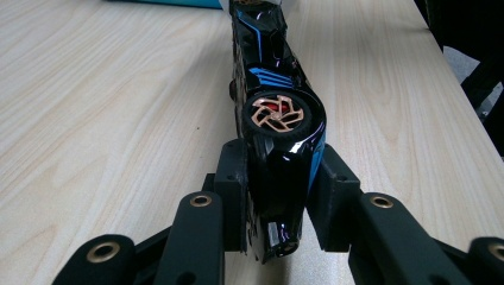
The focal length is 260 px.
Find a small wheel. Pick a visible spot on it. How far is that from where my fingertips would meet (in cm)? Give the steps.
Where the fingertips would meet: pixel (274, 159), depth ≈ 11.4 cm
Small wheel: pixel (277, 113), depth ≈ 6.9 cm
Forward = object depth - fingertip depth = 6.9 - 11.4 = -4.5 cm
Right of the fingertips ≈ -0.3 cm
Down from the fingertips ≈ -1.5 cm
Straight-line distance = √(forward² + right² + down²) = √((-4.5)² + (-0.3)² + (-1.5)²) = 4.8 cm
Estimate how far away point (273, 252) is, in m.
0.07
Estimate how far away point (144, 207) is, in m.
0.13
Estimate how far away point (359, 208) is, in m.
0.07
